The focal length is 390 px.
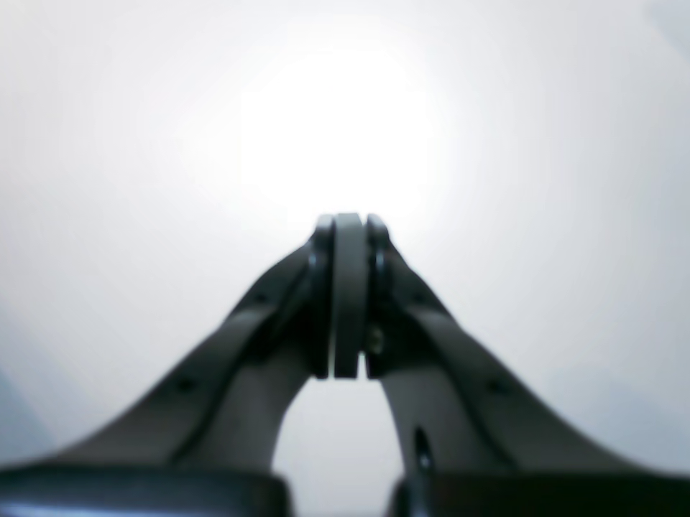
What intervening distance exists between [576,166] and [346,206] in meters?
0.120

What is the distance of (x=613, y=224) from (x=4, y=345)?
0.420m

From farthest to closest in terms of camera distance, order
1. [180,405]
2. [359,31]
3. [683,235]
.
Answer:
[359,31] > [683,235] > [180,405]

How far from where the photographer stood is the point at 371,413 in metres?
0.203

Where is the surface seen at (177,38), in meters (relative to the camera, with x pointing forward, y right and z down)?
(0.292, -0.126, -0.165)

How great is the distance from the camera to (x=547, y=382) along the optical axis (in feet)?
0.609

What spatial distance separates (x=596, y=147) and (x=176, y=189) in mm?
253

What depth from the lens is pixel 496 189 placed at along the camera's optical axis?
204 millimetres

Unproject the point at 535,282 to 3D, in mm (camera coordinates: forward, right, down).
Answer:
(194, 94, 12)

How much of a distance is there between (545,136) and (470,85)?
4.9 centimetres

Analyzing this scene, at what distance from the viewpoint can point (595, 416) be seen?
178 mm

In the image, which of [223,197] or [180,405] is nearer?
[180,405]

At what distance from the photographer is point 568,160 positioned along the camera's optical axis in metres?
0.198

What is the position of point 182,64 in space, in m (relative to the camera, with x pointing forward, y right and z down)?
(0.286, -0.120, -0.143)

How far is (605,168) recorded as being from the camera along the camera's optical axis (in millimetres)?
193

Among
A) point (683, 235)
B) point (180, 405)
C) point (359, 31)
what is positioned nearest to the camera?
point (180, 405)

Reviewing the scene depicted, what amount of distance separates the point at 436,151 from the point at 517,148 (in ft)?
0.136

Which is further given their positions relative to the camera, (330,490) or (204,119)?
(204,119)

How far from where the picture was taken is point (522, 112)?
0.207 metres

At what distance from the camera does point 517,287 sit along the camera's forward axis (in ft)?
0.641

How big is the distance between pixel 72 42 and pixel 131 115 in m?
0.113

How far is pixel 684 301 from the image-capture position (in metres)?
0.176

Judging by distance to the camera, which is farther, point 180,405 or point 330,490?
point 330,490
